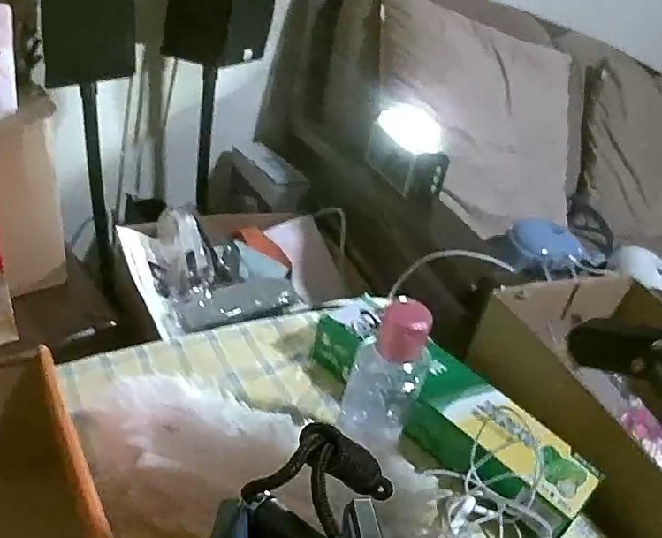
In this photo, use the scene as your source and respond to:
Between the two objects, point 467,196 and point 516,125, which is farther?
point 516,125

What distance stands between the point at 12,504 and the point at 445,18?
108.4 centimetres

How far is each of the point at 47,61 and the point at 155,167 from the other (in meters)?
0.489

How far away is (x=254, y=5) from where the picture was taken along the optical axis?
2.868 feet

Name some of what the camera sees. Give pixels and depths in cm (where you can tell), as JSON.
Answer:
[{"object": "brown box", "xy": [607, 480], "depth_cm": 34.9}, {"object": "white cable", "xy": [483, 518]}, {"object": "sofa", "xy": [519, 120], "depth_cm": 112.1}, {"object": "looped cord", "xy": [311, 482]}]

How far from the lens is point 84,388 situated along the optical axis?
36.0 centimetres

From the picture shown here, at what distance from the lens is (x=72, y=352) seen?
0.663m

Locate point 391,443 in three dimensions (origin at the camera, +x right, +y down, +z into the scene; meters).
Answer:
(0.039, 0.110, 0.334)

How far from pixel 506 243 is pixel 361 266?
303 mm

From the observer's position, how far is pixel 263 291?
71.3 cm

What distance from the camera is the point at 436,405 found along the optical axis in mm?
352

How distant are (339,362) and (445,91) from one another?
76.3 centimetres

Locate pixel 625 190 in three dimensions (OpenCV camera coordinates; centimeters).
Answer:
(82.4, -25.6, 137.8)

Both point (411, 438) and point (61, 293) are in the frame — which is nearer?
point (411, 438)

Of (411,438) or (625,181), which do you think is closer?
(411,438)

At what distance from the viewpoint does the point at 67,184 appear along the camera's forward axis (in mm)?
1004

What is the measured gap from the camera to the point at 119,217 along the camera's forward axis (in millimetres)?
1088

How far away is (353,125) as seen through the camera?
1053 millimetres
